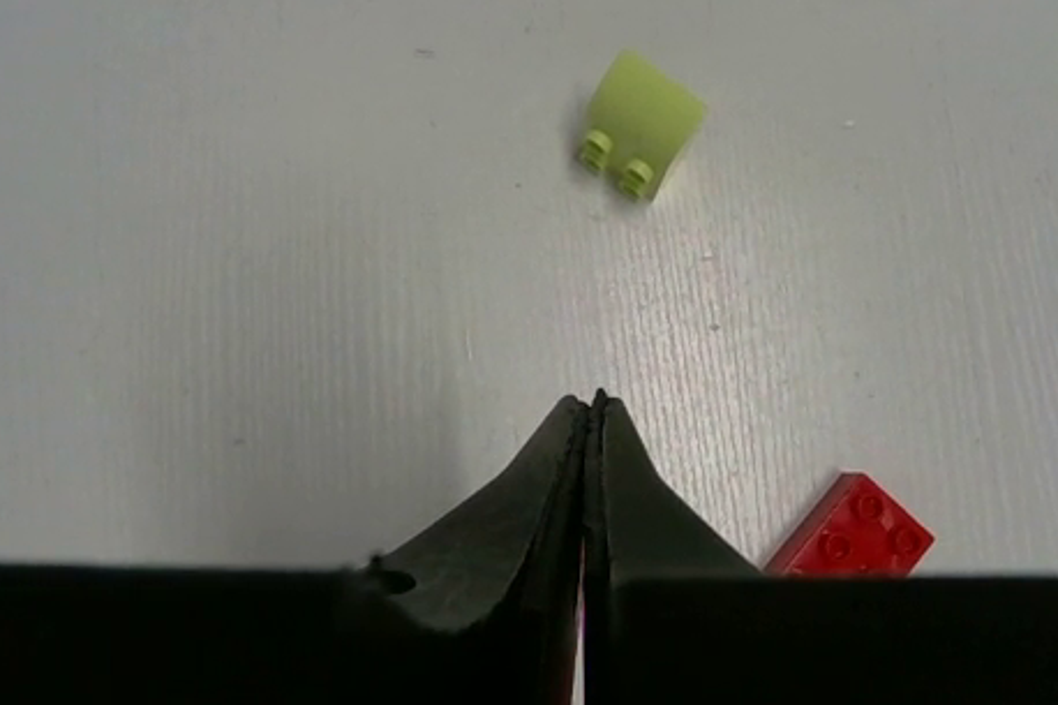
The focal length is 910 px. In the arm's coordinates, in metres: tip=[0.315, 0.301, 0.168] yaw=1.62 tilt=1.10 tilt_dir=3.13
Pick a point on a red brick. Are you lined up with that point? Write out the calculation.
Red brick: at (851, 532)
Spot straight below the gripper: (549, 465)
Error right in the image ≈ 0.094 m
Error up in the image ≈ -0.021 m
Image right, in the arm's axes = (cos(yaw), sin(yaw)) = (cos(1.62), sin(1.62)) = (-0.049, 0.999)
Image up, in the arm's axes = (-sin(yaw), cos(yaw)) = (-0.999, -0.049)
Move = error right × image right + error up × image up = 0.094 × (-0.049, 0.999) + (-0.021) × (-0.999, -0.049) = (0.016, 0.095) m
Goal = tip + move = (0.315, 0.301) + (0.016, 0.095) = (0.331, 0.396) m
Distance to move = √(0.016² + 0.095²) = 0.096 m
Lined up (within 0.02 m)? 0.096 ≥ 0.02, so no
